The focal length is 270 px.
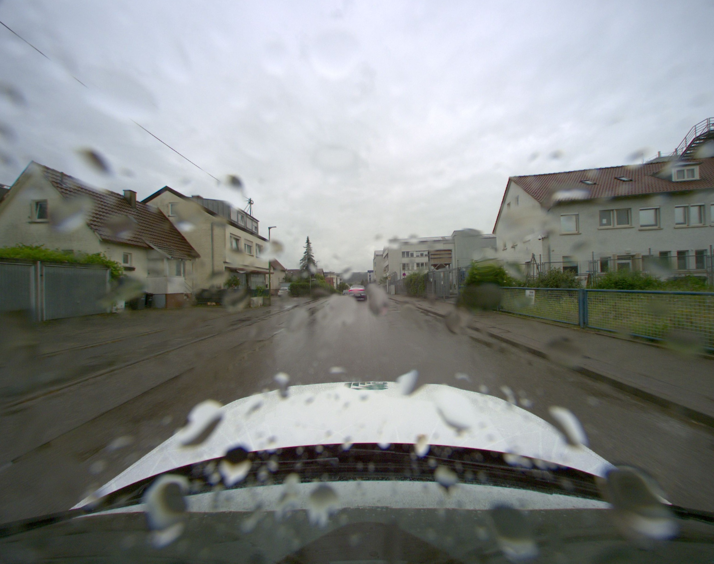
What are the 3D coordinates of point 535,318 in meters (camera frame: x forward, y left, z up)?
(8.93, -5.79, -1.27)

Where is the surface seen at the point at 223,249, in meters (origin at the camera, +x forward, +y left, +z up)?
(21.21, 10.98, 2.41)

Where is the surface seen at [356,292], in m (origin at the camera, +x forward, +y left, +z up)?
(26.35, 0.51, -1.18)

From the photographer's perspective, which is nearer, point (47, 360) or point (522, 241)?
point (47, 360)

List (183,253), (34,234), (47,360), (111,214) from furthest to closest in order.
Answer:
1. (183,253)
2. (111,214)
3. (34,234)
4. (47,360)

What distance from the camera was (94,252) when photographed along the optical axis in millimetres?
13356

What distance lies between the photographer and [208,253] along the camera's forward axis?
21.2 meters

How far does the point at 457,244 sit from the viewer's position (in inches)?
2727

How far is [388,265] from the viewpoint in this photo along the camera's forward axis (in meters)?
76.6

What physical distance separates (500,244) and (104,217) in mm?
33276

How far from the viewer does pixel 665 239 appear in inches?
727

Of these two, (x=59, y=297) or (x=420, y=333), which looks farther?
(x=59, y=297)

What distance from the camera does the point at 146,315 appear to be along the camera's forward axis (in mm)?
12829

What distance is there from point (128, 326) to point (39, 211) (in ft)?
32.9

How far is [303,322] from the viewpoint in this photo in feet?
36.2

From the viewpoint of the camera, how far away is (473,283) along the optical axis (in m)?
13.4

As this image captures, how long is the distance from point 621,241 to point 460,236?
51.3 m

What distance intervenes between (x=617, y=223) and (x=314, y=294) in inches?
1557

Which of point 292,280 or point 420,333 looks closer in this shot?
point 420,333

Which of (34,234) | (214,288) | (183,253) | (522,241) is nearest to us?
(34,234)

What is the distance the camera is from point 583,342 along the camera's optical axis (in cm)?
586

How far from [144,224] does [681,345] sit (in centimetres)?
2459

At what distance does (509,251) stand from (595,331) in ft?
73.9
